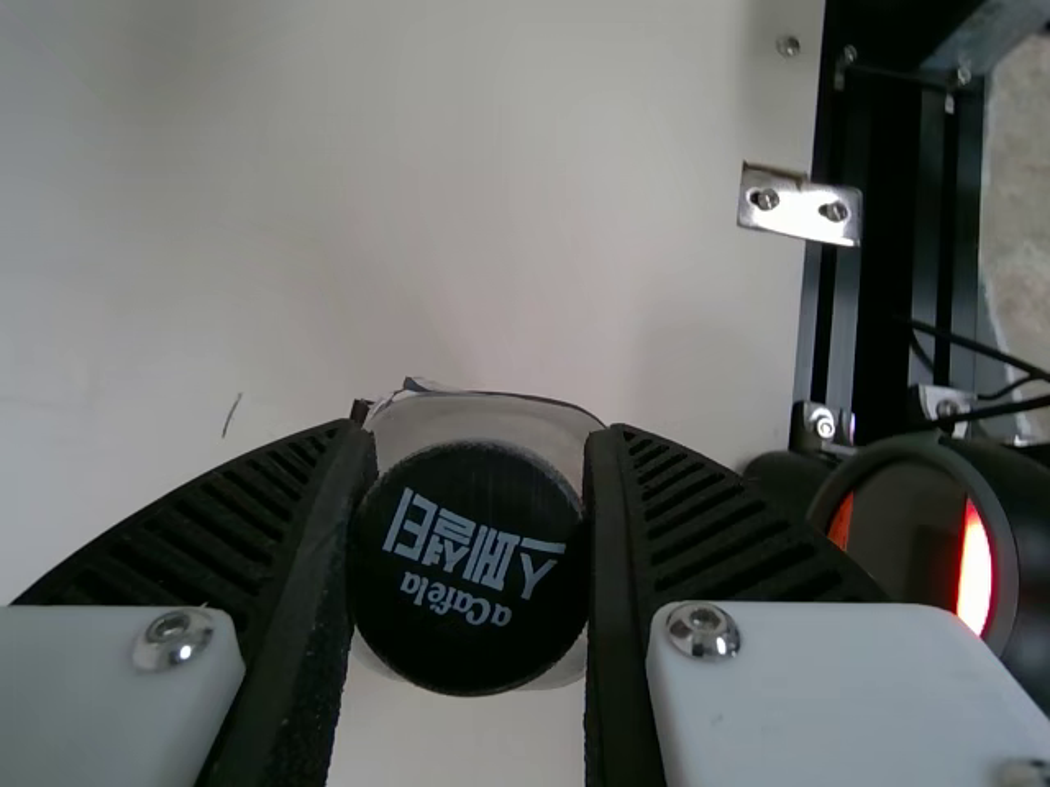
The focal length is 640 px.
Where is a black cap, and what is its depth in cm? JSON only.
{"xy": [468, 566], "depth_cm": 10.3}
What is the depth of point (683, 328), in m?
0.336
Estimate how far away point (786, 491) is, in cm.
28.8
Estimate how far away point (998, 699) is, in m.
0.060
